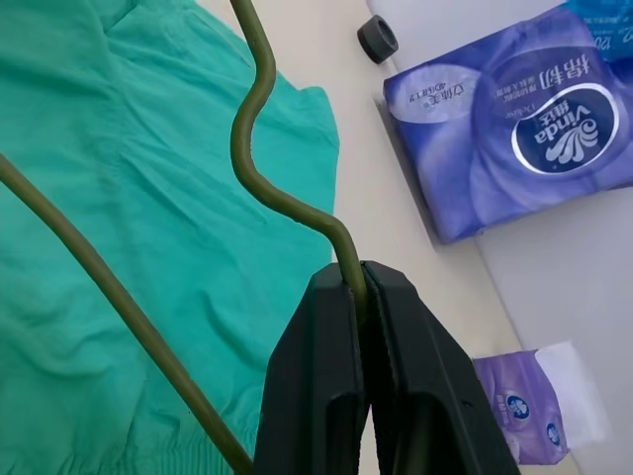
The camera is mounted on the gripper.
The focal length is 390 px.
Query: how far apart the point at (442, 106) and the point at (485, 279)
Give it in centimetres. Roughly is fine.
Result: 29
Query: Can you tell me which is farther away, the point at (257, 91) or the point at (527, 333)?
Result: point at (527, 333)
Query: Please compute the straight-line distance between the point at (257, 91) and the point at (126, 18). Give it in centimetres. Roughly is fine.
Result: 21
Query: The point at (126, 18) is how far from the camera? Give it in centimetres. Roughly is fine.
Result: 24
